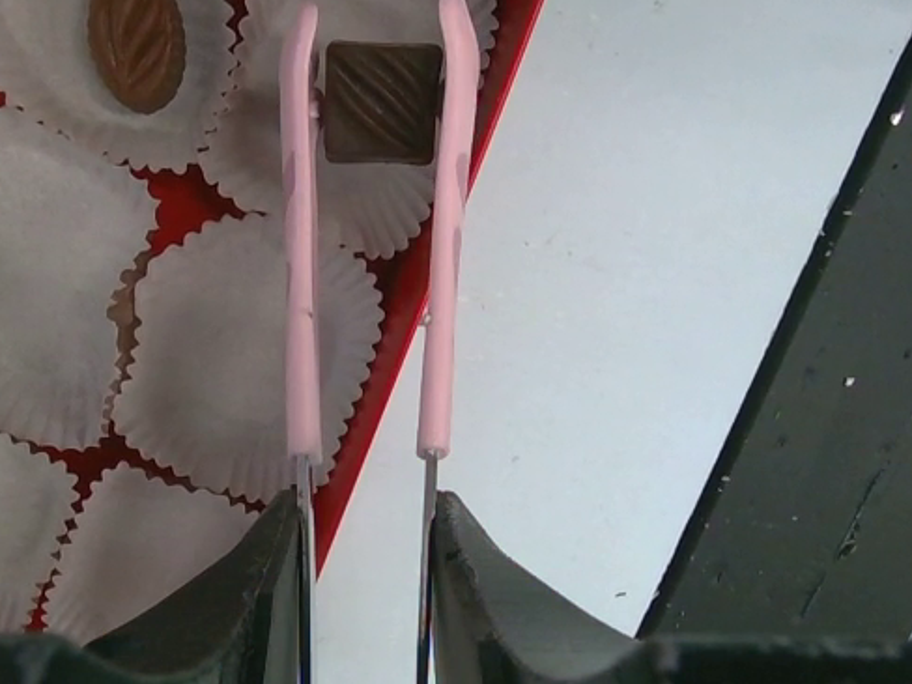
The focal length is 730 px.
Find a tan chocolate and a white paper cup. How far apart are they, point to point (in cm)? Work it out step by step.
Tan chocolate: pixel (137, 30), depth: about 18.7 cm
White paper cup: pixel (28, 230), depth: about 20.2 cm
Gap in the image plane: about 5.9 cm
Depth gap = 20.2 - 18.7 = 1.5 cm
Distance = sqrt(gap in the image plane^2 + depth gap^2) = sqrt(5.9^2 + 1.5^2) = 6.1 cm
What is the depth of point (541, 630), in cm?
8.0
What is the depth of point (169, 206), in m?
0.203
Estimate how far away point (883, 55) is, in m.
0.232
